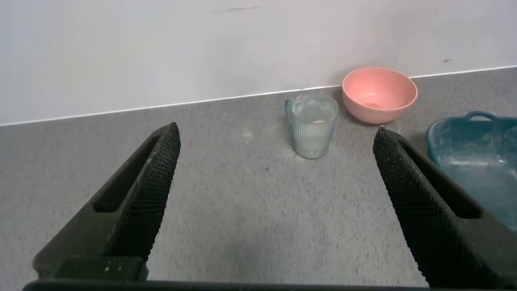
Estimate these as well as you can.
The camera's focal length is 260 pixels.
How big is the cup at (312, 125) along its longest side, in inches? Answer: At full length, the cup at (312, 125) measures close to 4.9 inches.
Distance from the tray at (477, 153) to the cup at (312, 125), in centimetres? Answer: A string stretched from the cup at (312, 125) to the tray at (477, 153) would measure 31.4 centimetres.
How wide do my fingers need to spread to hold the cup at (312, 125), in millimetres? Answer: For the cup at (312, 125), the width is 77 millimetres.
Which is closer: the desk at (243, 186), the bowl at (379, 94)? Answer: Comparing how far the desk at (243, 186) and the bowl at (379, 94) are from the camera, the nearer is the desk.
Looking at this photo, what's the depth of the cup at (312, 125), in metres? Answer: From where the picture was taken, the cup at (312, 125) is about 0.452 metres away.
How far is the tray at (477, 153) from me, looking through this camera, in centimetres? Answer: The tray at (477, 153) has a depth from the camera of 47.5 centimetres.
